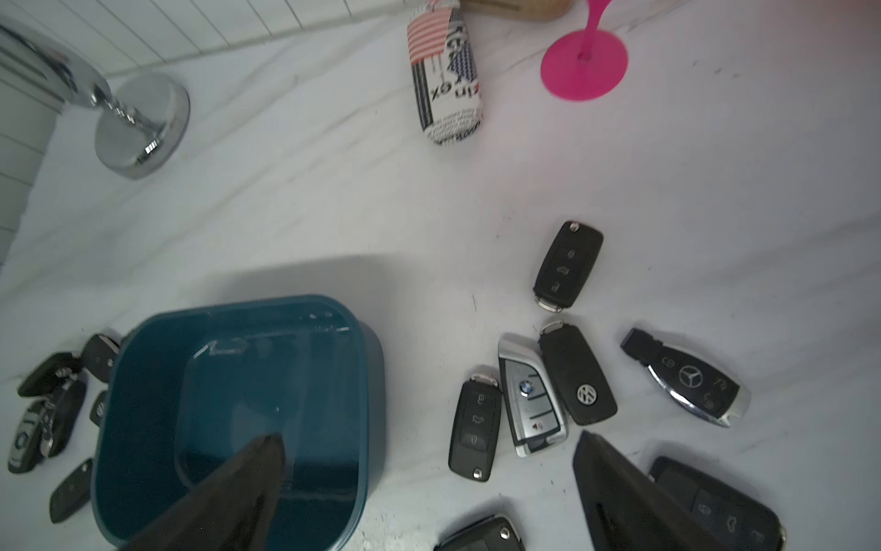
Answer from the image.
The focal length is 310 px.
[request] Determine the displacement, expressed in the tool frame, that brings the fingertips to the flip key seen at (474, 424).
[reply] 3.1cm right / 10.7cm down / 9.6cm forward
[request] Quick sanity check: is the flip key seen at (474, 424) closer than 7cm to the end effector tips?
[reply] No
